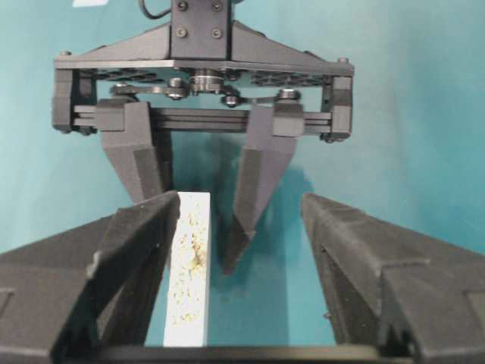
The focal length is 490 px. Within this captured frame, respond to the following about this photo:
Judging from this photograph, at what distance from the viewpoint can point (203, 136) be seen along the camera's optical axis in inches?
12.58

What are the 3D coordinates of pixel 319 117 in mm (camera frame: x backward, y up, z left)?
(-250, 36, -40)

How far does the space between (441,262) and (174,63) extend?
6.83 inches

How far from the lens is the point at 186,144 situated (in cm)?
31.6

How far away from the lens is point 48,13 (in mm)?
367

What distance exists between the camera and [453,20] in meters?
0.38

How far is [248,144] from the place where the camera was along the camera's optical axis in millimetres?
235

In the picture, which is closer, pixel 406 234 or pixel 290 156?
pixel 406 234

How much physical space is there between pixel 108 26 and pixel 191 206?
7.81 inches

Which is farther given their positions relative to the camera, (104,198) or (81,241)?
(104,198)

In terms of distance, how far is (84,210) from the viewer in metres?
0.29

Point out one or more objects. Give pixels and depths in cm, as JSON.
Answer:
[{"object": "board", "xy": [190, 265], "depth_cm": 21.7}]

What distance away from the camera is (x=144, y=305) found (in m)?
0.13

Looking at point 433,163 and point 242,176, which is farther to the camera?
point 433,163

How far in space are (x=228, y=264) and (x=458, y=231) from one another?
14.3cm

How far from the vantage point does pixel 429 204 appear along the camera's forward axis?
302mm

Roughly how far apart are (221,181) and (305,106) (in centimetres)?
8.1

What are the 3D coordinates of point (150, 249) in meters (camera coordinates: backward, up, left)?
(-0.132, -0.016, 0.024)
